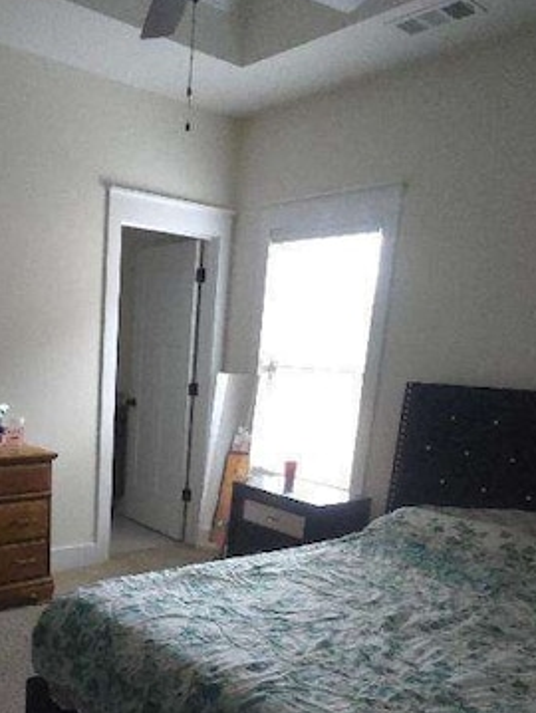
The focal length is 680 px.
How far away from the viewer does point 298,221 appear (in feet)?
14.7

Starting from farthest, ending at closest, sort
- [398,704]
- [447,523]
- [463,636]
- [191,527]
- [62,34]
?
[191,527] → [62,34] → [447,523] → [463,636] → [398,704]

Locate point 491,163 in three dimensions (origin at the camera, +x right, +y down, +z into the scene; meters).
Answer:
(0.95, -0.80, 3.70)

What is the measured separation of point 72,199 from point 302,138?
1385 mm

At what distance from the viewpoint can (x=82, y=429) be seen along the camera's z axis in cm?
412

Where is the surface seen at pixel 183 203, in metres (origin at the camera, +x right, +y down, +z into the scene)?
(-0.57, -0.89, 4.57)

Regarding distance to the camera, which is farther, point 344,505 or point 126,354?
point 126,354

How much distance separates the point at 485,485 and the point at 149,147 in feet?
8.84

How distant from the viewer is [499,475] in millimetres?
3302

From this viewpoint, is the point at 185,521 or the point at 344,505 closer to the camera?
the point at 344,505

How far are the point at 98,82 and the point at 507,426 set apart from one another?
2.83 meters

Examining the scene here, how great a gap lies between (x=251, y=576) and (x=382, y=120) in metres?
2.64

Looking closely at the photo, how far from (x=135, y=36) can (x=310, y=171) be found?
1270 millimetres

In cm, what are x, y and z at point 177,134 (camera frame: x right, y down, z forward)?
(-60, -127, 452)

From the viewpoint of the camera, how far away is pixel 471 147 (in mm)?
3772

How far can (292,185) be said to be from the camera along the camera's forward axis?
4.52 meters

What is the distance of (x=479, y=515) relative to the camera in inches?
123

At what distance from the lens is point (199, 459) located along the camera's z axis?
480 cm

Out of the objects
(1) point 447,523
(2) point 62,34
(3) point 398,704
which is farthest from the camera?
(2) point 62,34

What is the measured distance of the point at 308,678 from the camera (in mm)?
1690

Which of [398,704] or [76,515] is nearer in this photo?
[398,704]

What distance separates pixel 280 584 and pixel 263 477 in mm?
2106

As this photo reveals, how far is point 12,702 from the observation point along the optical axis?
7.62ft
